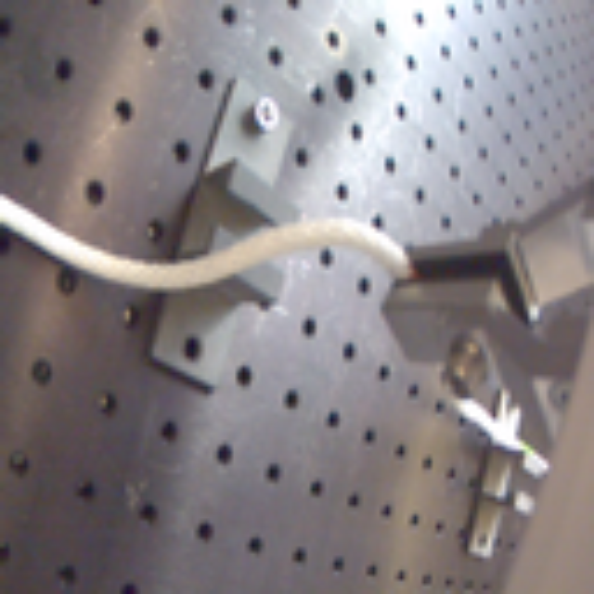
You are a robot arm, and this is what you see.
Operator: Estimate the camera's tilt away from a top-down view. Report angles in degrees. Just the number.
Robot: 36
